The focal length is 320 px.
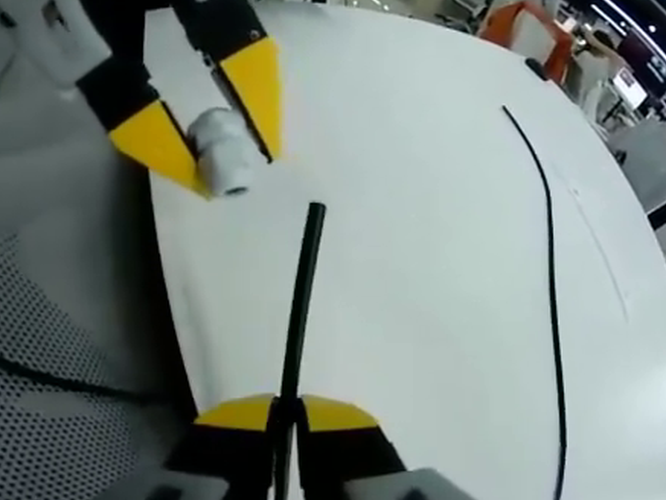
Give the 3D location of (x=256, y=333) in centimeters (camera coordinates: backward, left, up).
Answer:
(-19.3, 4.7, -5.2)

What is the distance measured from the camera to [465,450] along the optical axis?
0.631 feet

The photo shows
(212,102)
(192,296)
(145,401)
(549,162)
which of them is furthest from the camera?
(549,162)

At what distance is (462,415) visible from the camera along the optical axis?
205 mm

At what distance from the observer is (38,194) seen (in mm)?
179

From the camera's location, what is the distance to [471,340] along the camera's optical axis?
23.6 centimetres

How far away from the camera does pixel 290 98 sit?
0.31 metres

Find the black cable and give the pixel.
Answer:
(299, 299)

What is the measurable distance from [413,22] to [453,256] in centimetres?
60.9

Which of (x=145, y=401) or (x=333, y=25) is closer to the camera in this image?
(x=145, y=401)

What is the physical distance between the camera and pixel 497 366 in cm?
23.2

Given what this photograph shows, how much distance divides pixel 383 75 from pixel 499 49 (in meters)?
0.65

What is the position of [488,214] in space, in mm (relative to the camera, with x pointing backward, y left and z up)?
(-313, -166, 38)

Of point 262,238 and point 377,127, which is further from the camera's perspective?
point 377,127

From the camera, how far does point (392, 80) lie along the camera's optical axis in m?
0.39

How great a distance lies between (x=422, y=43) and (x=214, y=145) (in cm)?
58.8

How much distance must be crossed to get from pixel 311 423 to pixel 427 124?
358 mm

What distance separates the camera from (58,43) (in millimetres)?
58
